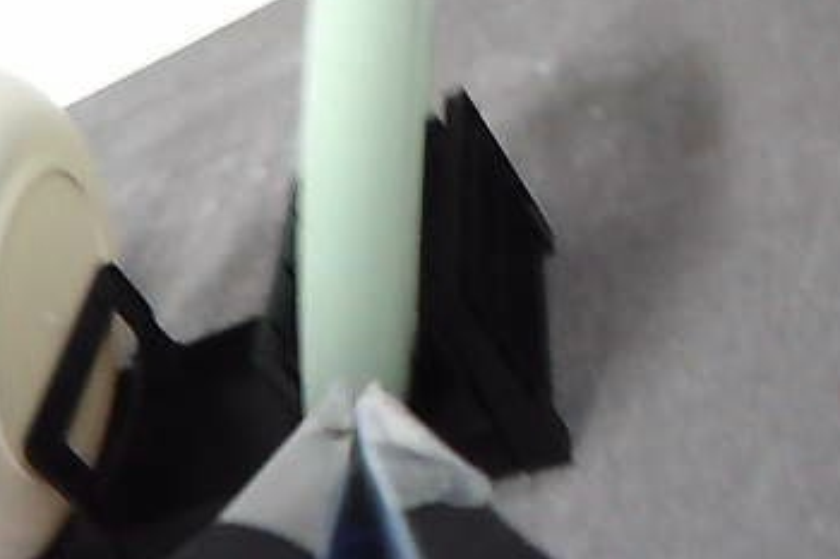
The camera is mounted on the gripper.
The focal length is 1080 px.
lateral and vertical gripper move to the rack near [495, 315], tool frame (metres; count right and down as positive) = (0.045, 0.083)
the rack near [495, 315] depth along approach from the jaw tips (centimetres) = 19.4
